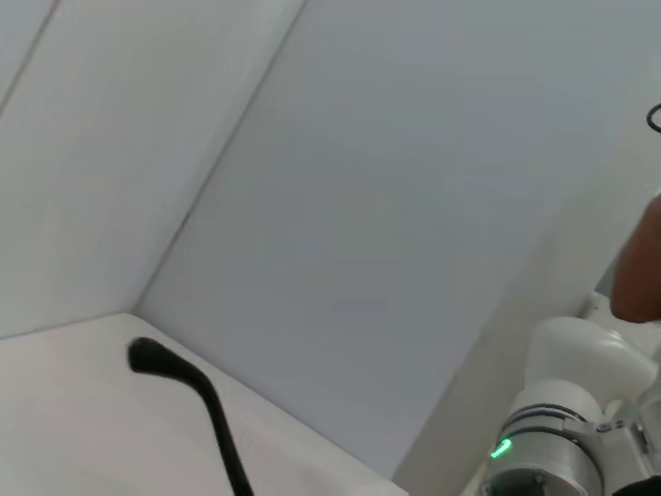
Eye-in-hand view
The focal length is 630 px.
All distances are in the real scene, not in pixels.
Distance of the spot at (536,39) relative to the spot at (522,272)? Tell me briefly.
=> Around 0.261 m.
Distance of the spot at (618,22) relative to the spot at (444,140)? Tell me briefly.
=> Around 0.222 m.
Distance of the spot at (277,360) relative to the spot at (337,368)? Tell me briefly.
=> Around 0.075 m.
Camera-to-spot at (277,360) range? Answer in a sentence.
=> It's roughly 0.773 m from the lens.
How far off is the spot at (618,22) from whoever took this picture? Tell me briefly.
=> Approximately 0.694 m.
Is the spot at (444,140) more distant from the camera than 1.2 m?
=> No
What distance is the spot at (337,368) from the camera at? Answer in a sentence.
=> The camera is 0.759 m from the spot at (337,368).
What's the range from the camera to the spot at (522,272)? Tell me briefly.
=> About 0.725 m from the camera.
